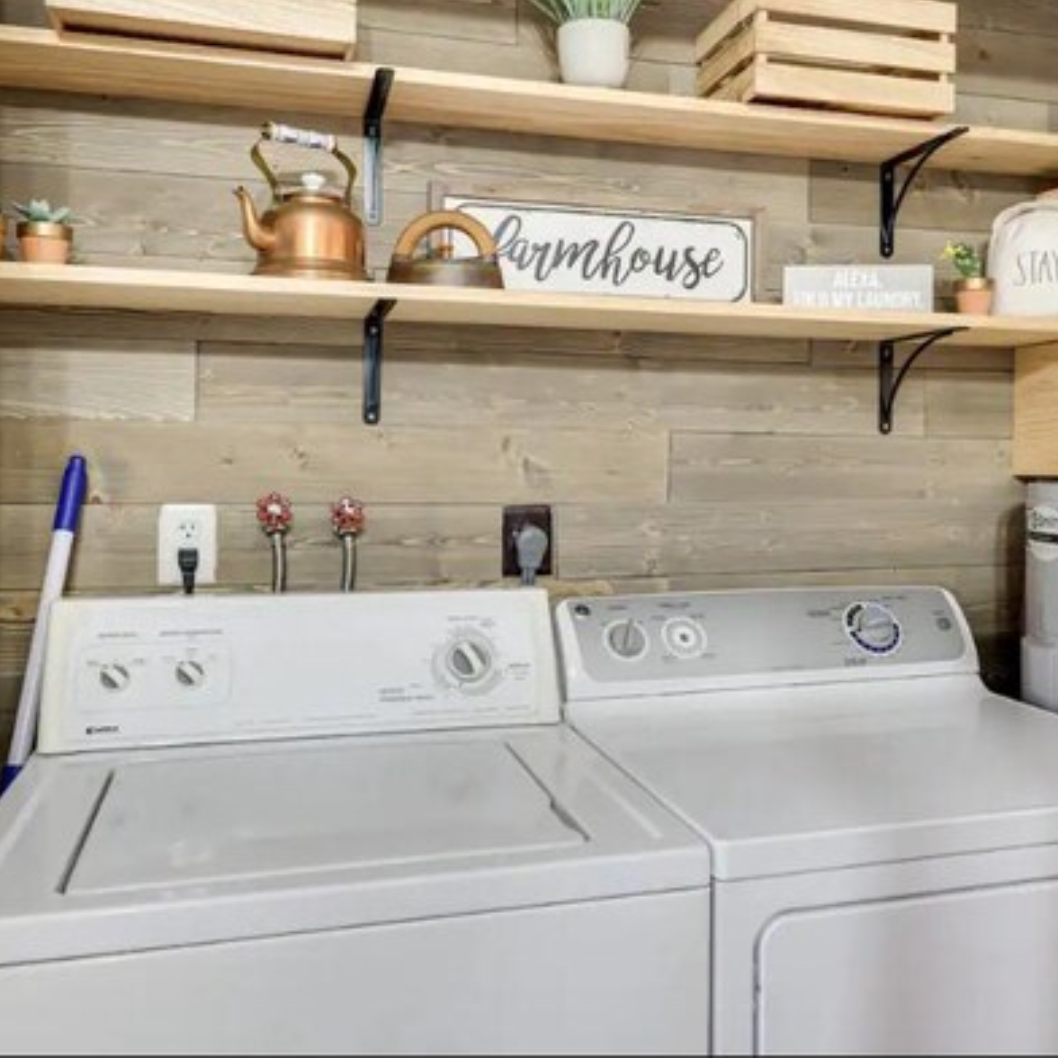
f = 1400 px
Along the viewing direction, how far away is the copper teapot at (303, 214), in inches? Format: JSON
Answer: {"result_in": 70.0}
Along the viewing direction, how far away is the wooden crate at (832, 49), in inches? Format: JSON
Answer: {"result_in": 75.9}
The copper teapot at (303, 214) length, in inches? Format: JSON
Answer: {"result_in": 8.1}
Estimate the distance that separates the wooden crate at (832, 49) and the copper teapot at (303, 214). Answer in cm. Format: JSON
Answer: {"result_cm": 75.7}
